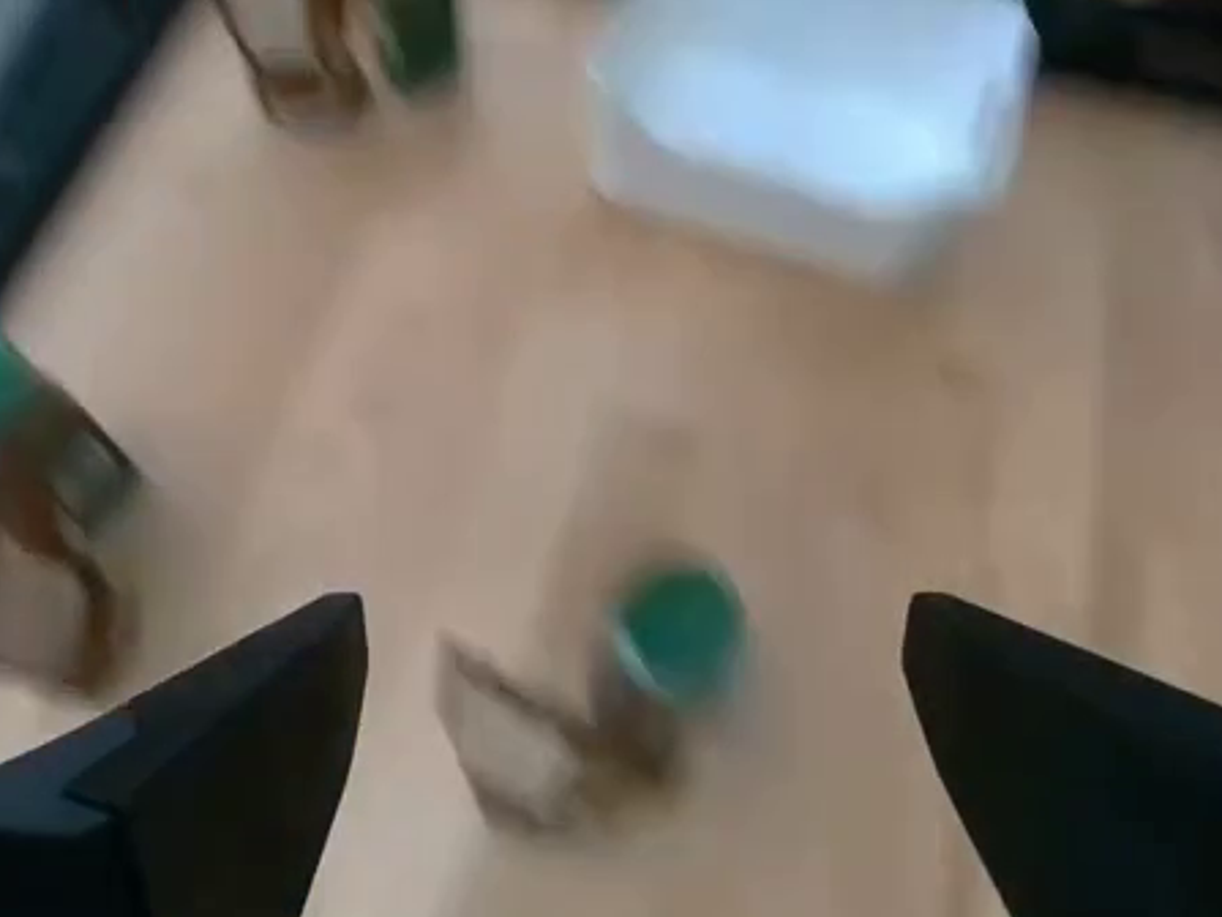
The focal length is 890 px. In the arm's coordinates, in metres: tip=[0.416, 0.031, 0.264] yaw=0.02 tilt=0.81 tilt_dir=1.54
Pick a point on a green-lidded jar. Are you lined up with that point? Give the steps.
Green-lidded jar: pixel (680, 626)
Where the gripper would land if it went straight down: (546, 839)
Error right in the picture ≈ 0.037 m
Error up in the picture ≈ 0.053 m
Picture right, in the arm's axes = (cos(yaw), sin(yaw)) = (cos(0.02), sin(0.02)) = (1.000, 0.020)
Picture up, in the arm's axes = (-sin(yaw), cos(yaw)) = (-0.020, 1.000)
Move = error right × picture right + error up × picture up = 0.037 × (1.000, 0.020) + 0.053 × (-0.020, 1.000) = (0.036, 0.054) m
Goal = tip + move = (0.416, 0.031) + (0.036, 0.054) = (0.452, 0.085) m
Distance to move = √(0.036² + 0.054²) = 0.065 m
Lined up (within 0.02 m)? 0.065 ≥ 0.02, so no
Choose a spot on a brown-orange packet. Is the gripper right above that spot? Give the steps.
Brown-orange packet: pixel (508, 749)
Where the gripper would land if it went straight down: (546, 839)
Error right in the picture ≈ -0.016 m
Error up in the picture ≈ 0.021 m
Picture right, in the arm's axes = (cos(yaw), sin(yaw)) = (cos(0.02), sin(0.02)) = (1.000, 0.020)
Picture up, in the arm's axes = (-sin(yaw), cos(yaw)) = (-0.020, 1.000)
Move = error right × picture right + error up × picture up = -0.016 × (1.000, 0.020) + 0.021 × (-0.020, 1.000) = (-0.016, 0.021) m
Goal = tip + move = (0.416, 0.031) + (-0.016, 0.021) = (0.400, 0.052) m
Distance to move = √((-0.016)² + 0.021²) = 0.026 m
Lined up (within 0.02 m)? 0.026 ≥ 0.02, so no
